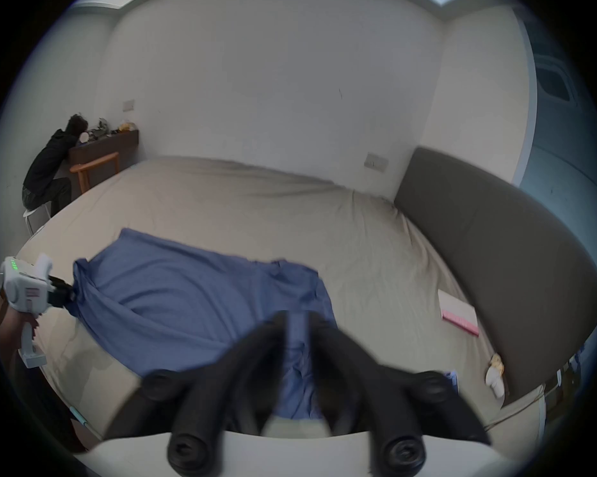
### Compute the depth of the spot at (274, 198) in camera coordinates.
Somewhere near 842 mm.

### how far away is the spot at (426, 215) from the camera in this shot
Around 906 mm.

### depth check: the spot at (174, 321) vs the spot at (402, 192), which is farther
The spot at (402, 192) sits farther back.

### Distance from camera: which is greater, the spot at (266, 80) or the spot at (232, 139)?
The spot at (232, 139), by depth.

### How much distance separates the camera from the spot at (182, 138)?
It's 1087 mm away.

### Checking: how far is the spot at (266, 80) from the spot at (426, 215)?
1326 mm or so.

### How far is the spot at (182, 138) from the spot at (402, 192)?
Close to 1732 mm.

